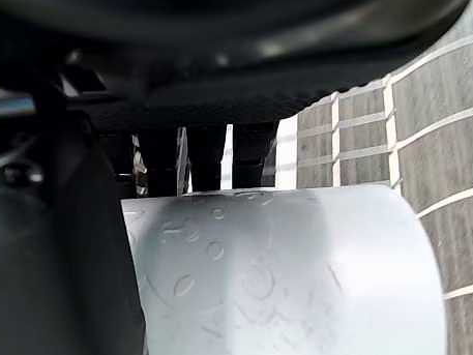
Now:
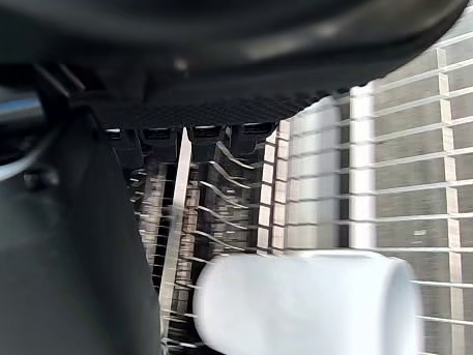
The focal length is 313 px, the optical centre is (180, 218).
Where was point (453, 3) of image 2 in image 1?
on the gripper
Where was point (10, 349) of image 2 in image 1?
on the gripper
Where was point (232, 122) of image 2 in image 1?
on the gripper
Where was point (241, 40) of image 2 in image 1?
on the gripper
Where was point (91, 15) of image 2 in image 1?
on the gripper
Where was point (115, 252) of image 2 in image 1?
on the gripper
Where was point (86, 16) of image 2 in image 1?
on the gripper
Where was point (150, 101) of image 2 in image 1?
on the gripper
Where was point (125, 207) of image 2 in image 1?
on the gripper
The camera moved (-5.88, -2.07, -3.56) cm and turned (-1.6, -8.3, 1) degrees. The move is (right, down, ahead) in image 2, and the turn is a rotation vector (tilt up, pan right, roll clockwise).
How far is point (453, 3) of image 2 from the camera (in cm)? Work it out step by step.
In image 1: it moves with the camera, so can't triangulate
Depth ~ 4.4 cm
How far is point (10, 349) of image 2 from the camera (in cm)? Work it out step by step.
In image 1: it moves with the camera, so can't triangulate
Depth ~ 5.3 cm
